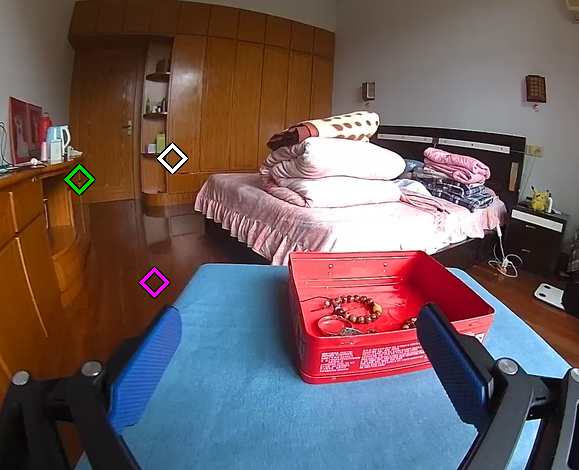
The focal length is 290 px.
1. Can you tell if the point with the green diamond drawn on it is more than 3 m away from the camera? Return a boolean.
false
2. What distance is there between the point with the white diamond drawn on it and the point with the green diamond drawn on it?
About 1.43 m apart.
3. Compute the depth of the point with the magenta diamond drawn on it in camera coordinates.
Close to 1.55 m.
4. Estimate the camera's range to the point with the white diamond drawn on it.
About 3.10 m from the camera.
